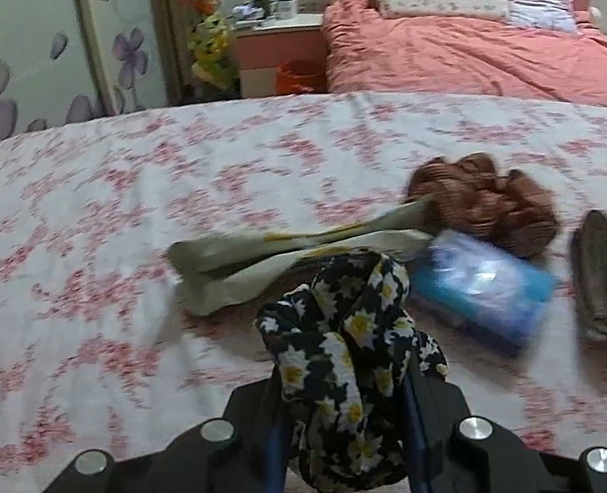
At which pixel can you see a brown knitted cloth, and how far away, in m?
(488, 208), 0.230 m

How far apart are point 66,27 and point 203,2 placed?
83.8 cm

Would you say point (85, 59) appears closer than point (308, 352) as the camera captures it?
No

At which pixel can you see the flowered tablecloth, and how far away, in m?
(7, 283), 0.251 m

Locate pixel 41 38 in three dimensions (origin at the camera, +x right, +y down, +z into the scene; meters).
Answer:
(-0.821, -0.630, 0.996)

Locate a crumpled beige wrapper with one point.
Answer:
(282, 256)

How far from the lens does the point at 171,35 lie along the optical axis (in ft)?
6.428

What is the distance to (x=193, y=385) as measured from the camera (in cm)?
19.2

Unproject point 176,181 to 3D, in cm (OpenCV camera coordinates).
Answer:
(-10.1, -5.1, 32.3)

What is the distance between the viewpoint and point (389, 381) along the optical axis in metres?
0.090

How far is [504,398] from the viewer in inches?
6.76

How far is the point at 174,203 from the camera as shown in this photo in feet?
0.988

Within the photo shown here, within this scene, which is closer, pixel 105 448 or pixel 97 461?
pixel 97 461

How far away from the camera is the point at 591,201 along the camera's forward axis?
0.899 feet

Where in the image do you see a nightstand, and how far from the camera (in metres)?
(282, 36), 1.745 metres

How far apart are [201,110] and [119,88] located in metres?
1.360

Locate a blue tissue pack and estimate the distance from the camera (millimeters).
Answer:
(481, 293), 193 millimeters

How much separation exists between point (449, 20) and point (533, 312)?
1854 millimetres

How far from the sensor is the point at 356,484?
0.095 m

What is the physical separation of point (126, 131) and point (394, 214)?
12.48 inches

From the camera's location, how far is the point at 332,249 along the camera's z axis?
20.4cm

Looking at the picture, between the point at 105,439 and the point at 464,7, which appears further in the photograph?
the point at 464,7
